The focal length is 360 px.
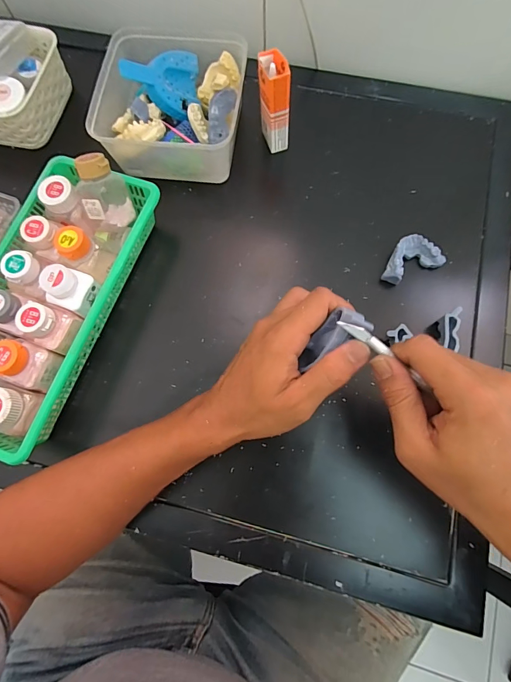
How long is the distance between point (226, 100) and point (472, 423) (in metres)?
0.405

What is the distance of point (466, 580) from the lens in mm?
329

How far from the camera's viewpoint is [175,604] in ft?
1.491

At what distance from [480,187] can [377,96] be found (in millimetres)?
181

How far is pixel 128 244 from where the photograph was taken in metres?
0.368

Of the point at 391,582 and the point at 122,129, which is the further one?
the point at 122,129

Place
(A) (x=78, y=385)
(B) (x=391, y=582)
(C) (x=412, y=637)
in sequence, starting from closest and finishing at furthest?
(B) (x=391, y=582) < (A) (x=78, y=385) < (C) (x=412, y=637)

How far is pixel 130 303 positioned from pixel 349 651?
47.7 centimetres

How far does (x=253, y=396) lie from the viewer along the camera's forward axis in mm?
271

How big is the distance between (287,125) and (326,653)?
0.615m

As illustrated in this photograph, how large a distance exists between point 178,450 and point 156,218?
0.281 m

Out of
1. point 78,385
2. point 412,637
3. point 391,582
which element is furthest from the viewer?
point 412,637

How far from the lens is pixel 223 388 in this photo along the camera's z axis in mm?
292

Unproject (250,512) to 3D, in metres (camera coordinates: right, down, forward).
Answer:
(-0.005, 0.165, 0.349)

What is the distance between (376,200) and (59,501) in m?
0.448

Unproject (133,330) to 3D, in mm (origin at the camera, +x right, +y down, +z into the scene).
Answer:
(-149, -13, 439)

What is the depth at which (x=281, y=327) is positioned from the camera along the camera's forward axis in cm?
27.2

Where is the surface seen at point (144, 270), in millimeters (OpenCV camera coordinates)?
(-132, -84, 432)

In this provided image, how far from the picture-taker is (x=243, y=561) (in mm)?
336

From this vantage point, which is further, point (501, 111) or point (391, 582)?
point (501, 111)

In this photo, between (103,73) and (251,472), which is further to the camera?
(103,73)

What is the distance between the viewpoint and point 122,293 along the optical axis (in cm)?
41.5

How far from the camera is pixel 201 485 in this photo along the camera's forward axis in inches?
14.08
